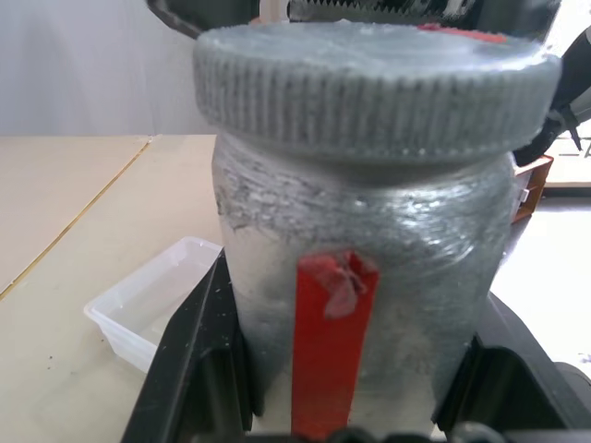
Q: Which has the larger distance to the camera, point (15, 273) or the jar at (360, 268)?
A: point (15, 273)
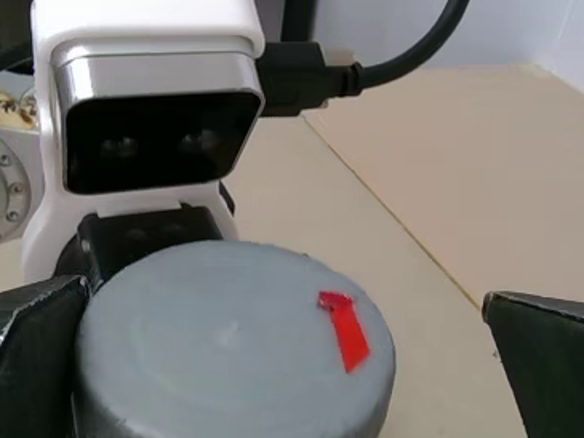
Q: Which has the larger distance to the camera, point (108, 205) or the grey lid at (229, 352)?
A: point (108, 205)
